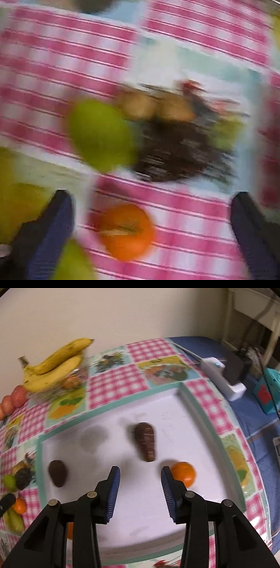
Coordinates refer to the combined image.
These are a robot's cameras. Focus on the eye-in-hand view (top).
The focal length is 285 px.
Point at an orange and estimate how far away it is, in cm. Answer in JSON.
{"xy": [126, 230], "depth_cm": 15.3}
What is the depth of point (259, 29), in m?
0.271
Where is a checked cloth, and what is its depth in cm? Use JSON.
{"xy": [61, 51], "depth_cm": 22.7}
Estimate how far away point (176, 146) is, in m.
0.180
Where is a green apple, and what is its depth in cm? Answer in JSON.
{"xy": [100, 133], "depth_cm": 17.0}
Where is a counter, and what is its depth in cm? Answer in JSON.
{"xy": [190, 51], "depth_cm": 24.3}
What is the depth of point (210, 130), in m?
0.220
